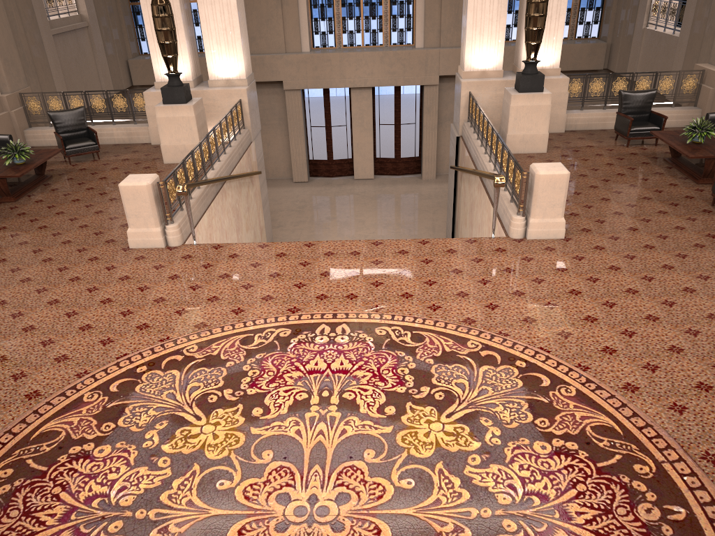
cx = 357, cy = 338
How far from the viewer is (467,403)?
4789mm

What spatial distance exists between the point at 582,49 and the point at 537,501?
16.6 m

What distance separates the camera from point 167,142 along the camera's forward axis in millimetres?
10596

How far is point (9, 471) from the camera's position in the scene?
4.33m

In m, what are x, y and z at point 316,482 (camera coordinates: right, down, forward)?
(-0.27, 0.97, 4.13)

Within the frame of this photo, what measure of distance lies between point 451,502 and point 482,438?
666mm

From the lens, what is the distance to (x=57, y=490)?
415cm

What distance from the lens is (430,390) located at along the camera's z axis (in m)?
4.95

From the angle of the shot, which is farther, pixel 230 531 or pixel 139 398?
pixel 139 398

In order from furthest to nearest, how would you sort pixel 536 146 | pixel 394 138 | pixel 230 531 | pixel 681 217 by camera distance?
1. pixel 394 138
2. pixel 536 146
3. pixel 681 217
4. pixel 230 531

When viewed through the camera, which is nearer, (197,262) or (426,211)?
(197,262)

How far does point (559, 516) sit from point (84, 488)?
10.2 ft

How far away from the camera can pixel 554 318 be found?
5.82m

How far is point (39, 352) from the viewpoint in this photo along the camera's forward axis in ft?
18.5

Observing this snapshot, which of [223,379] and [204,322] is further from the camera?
[204,322]

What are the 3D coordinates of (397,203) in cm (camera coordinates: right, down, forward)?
(113, -380, 1729)

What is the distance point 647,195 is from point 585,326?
13.0 feet

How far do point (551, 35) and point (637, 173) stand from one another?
134 inches

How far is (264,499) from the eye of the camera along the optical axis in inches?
158

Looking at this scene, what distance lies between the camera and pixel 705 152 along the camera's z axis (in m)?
8.69

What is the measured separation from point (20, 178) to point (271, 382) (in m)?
7.82

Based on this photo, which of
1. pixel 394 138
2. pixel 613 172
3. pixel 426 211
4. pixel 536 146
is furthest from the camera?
pixel 394 138

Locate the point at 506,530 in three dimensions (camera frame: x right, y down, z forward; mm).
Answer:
(905, 1163, 3736)
